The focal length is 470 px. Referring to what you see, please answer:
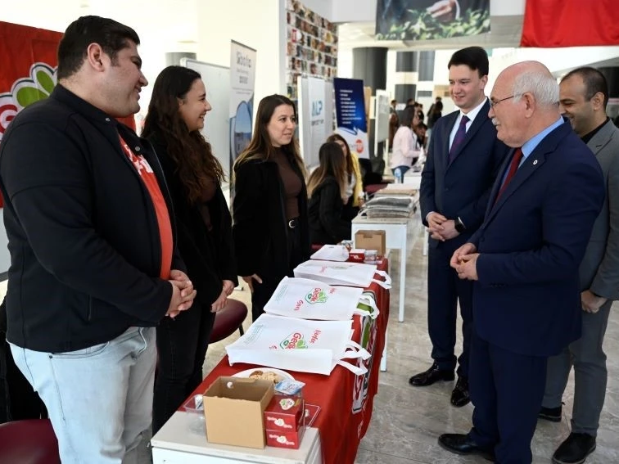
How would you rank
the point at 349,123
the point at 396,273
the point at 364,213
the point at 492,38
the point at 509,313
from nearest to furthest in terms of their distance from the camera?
1. the point at 509,313
2. the point at 364,213
3. the point at 396,273
4. the point at 349,123
5. the point at 492,38

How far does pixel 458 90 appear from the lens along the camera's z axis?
2181 mm

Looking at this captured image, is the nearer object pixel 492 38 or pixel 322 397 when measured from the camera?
pixel 322 397

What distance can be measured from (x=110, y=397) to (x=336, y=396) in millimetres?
568

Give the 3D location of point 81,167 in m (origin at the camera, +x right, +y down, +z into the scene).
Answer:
(-0.50, -0.14, 1.03)

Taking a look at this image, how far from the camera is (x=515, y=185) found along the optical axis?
4.81 feet

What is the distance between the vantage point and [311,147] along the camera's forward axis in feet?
16.1

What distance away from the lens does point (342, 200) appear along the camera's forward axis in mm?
3545

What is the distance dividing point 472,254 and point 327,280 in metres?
0.60

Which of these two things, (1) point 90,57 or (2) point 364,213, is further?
(2) point 364,213

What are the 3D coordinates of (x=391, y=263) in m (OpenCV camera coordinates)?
(0.82, 0.31, 4.65)

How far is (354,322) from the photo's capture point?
155cm

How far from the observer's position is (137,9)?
6012 millimetres

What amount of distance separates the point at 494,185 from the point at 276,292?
90 centimetres

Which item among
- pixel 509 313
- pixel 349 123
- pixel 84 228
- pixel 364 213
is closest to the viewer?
pixel 84 228

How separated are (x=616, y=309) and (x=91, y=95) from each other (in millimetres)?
3839

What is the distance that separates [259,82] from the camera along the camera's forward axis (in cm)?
464

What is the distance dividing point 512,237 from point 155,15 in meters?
6.38

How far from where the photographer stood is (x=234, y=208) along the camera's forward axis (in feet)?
7.54

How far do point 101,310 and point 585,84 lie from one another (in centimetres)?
184

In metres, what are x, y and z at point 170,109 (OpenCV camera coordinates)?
(-0.49, -0.44, 1.66)

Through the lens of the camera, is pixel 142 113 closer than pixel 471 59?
No

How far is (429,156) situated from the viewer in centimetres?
246
